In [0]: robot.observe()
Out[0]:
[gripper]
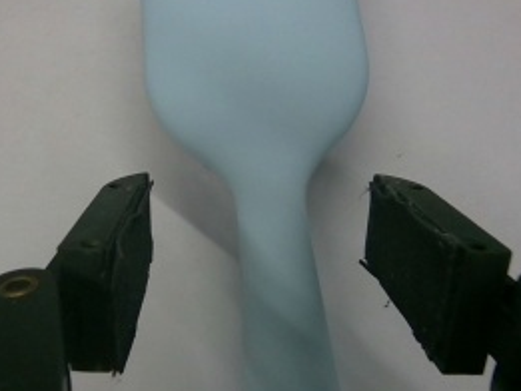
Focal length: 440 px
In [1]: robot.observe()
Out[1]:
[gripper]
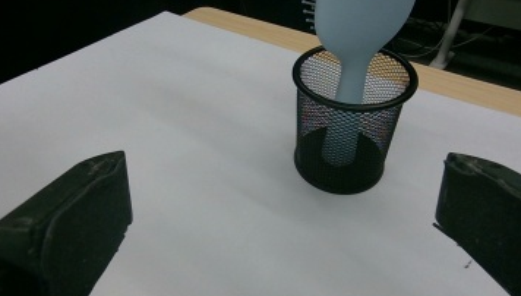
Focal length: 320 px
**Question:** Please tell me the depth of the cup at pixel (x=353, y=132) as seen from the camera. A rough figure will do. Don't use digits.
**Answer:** Twenty-three centimetres.

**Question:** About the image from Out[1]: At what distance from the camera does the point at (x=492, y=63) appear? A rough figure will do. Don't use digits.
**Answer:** One hundred fifty-six centimetres.

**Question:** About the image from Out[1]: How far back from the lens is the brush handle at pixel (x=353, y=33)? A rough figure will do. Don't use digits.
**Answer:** Twenty centimetres.

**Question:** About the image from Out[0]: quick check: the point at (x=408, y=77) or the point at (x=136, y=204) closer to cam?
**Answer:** The point at (x=136, y=204).

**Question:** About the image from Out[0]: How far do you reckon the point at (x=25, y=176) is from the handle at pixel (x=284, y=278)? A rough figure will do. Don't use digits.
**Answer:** Eleven centimetres.

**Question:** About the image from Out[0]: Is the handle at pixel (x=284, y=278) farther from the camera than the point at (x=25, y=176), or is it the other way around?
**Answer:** The point at (x=25, y=176).

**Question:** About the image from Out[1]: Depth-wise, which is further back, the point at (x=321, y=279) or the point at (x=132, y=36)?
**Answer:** The point at (x=132, y=36).

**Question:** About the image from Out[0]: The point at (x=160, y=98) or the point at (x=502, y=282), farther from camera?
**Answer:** The point at (x=160, y=98).

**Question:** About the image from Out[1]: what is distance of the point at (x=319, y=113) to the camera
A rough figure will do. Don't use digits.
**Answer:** Twenty-three centimetres.

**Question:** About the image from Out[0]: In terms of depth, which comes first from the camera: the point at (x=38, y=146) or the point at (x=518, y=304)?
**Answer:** The point at (x=518, y=304).

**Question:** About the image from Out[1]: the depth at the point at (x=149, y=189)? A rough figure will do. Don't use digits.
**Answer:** Twenty-nine centimetres.

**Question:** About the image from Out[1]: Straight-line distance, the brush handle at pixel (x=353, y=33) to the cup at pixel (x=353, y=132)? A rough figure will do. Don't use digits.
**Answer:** Seven centimetres.

